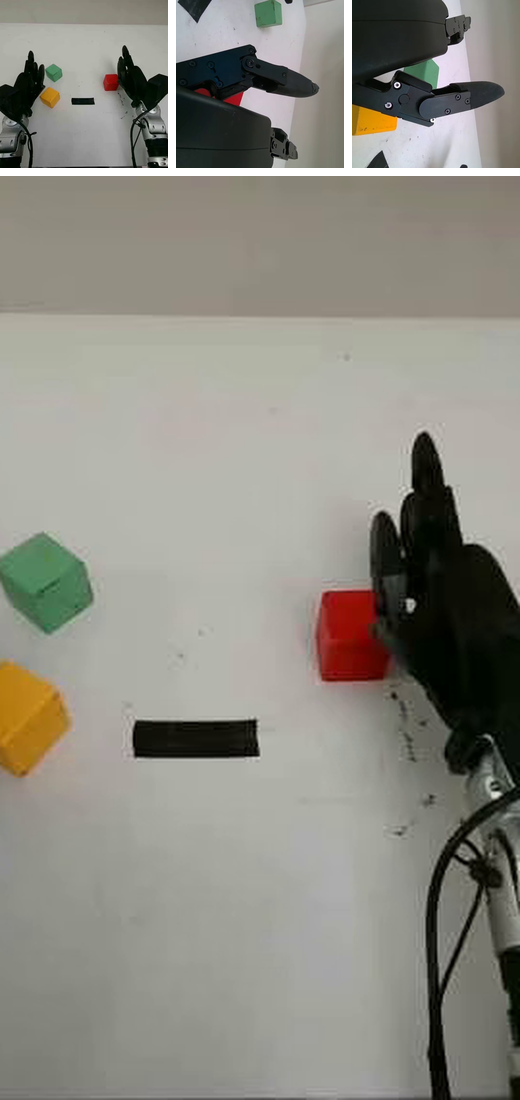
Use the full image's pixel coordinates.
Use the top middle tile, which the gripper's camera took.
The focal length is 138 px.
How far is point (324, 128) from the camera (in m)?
0.778
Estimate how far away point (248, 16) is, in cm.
29.1
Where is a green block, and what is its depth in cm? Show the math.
Location: (267, 13)
Edges: (255, 15), (281, 12)
Span in the image = sqrt((281 - 255)^2 + (15 - 12)^2) = 26 px
True span ≈ 6.1 cm
Depth = focal length * true span / span in the image = 138 * 6.1 / 26 = 32.4 cm
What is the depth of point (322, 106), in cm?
84.7
